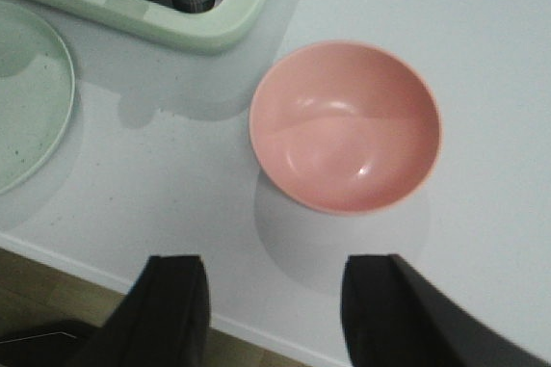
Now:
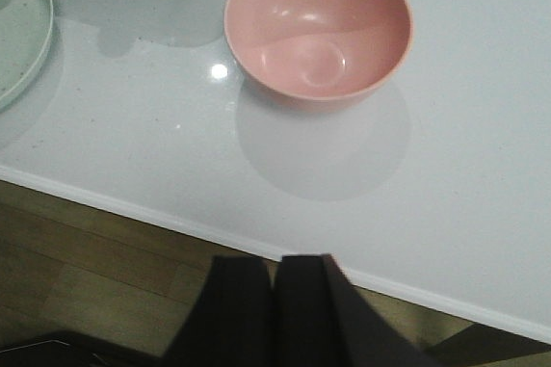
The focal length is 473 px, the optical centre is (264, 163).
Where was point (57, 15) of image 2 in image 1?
[78, 80]
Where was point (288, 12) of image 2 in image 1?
[314, 100]
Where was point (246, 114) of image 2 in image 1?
[264, 200]
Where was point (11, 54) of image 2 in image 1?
[30, 122]
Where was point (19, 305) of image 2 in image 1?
[28, 291]
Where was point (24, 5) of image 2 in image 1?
[45, 67]
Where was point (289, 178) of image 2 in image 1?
[303, 275]
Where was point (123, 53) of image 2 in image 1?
[144, 125]
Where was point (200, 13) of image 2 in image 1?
[224, 84]
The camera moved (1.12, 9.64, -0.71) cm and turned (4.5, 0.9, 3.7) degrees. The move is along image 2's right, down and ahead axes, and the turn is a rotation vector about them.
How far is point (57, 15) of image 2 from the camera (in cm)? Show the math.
Match in image 1: (78, 80)
Lens distortion: small
Without the rotation = (78, 80) rotated by (-4.5, -0.9, -3.7) degrees = (67, 130)
Disparity in y = 130 - 15 = 115 px
Pixels from centre = 130 - 163 = -33 px
Depth = (focal length * move down - pixels from centre * move ahead) / disparity = (473 * 9.64 - (-33) * (-0.71)) / 115 = (4559.72 - 23.43) / 115 = 4536.29 / 115 = 39.4 cm
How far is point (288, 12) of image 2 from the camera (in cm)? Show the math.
Match in image 1: (314, 100)
Lens distortion: small
Without the rotation = (314, 100) rotated by (-4.5, -0.9, -3.7) degrees = (303, 135)
Disparity in y = 135 - 12 = 123 px
Pixels from centre = 135 - 163 = -28 px
Depth = (focal length * move down - pixels from centre * move ahead) / disparity = (473 * 9.64 - (-28) * (-0.71)) / 123 = (4559.72 - 19.88) / 123 = 4539.84 / 123 = 36.9 cm
